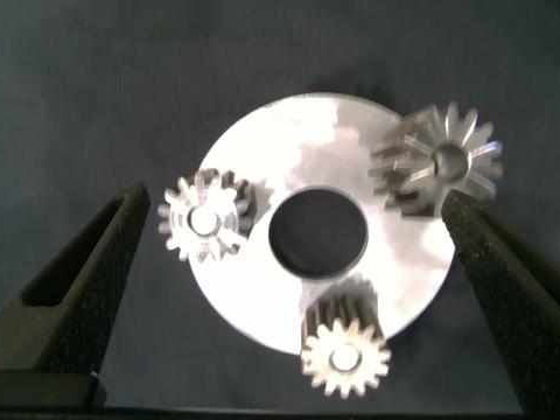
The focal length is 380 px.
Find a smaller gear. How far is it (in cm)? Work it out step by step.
Location: (347, 355)
Edges: (302, 347), (384, 347)
Size in pixels = 384 - 302 = 82 px
Real size ≈ 3.9 cm
Distance from the camera = focal length * real size / size in pixels = 380 * 3.9 / 82 = 18.1 cm
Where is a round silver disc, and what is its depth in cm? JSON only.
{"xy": [294, 147], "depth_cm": 18.4}
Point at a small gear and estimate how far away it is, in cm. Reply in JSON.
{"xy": [209, 210], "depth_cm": 16.4}
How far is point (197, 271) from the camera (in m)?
0.20
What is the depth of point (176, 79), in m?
0.19
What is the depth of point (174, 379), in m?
0.23
